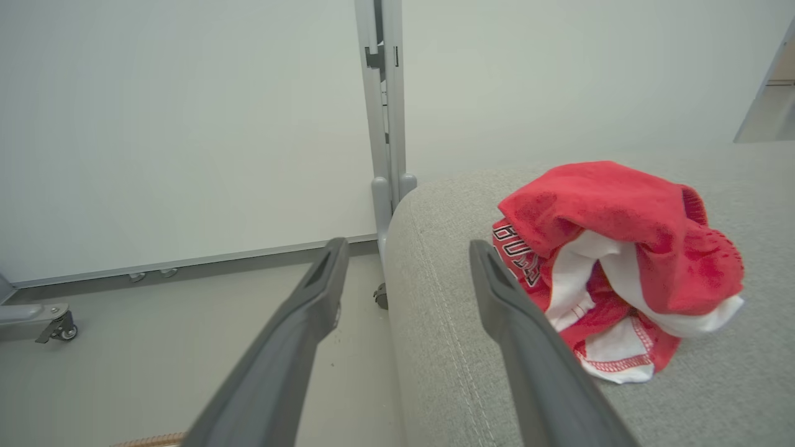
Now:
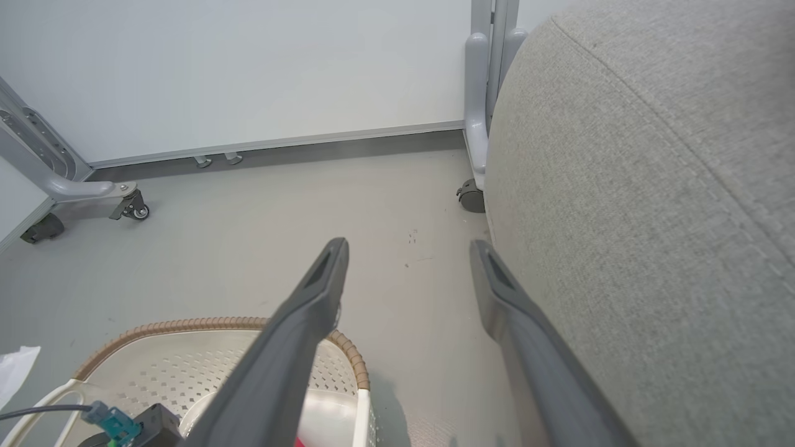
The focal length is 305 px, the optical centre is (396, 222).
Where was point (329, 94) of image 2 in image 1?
[264, 219]
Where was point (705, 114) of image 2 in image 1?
[449, 288]
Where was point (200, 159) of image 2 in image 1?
[134, 274]
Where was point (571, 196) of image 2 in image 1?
[406, 326]
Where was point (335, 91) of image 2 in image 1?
[269, 217]
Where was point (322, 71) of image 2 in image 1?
[258, 202]
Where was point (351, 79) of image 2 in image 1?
[282, 208]
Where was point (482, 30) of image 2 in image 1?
[383, 174]
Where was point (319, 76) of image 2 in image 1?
[255, 206]
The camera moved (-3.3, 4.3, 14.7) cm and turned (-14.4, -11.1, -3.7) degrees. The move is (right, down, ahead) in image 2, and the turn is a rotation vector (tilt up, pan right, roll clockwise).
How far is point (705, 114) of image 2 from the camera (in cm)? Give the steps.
Same point in image 1: (449, 288)
Lens distortion: too large to triangulate
Depth ≈ 12.6 cm
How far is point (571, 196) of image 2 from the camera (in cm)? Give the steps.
Same point in image 1: (406, 326)
Lens distortion: small
With the camera's turn undone = (406, 326) rotated by (14.4, 11.1, 3.7) degrees = (460, 249)
Disparity in x = 460 − 571 = -111 px
Pixels from centre = 460 − 396 = 64 px
Depth = (focal length × move right − pixels from centre × move ahead) ÷ disparity = (305 × (-3.3) − 64 × 14.7) ÷ (-111) = (-1006.5 − 940.8) ÷ (-111) = -1947.3 ÷ (-111) = 17.5 cm
